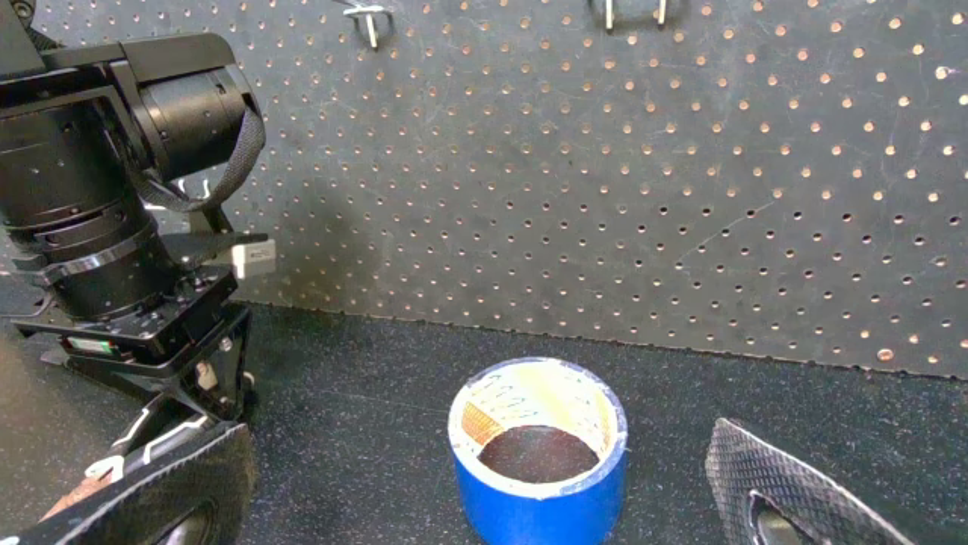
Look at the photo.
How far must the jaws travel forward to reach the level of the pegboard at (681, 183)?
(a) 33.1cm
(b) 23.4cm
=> (b) 23.4cm
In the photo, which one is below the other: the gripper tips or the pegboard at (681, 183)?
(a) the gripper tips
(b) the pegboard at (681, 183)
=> (a) the gripper tips
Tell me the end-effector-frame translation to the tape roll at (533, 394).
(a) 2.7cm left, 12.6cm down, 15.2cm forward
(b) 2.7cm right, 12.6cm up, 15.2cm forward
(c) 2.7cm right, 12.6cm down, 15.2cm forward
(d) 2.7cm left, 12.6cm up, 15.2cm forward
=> (c) 2.7cm right, 12.6cm down, 15.2cm forward
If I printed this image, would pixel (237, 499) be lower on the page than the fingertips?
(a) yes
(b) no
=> (a) yes
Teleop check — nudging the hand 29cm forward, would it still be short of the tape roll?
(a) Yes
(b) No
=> (b) No
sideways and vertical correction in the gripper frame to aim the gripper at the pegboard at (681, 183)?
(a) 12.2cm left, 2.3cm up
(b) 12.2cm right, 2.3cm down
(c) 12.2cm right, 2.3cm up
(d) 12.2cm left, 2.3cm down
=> (b) 12.2cm right, 2.3cm down
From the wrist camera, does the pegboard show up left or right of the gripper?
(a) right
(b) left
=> (a) right
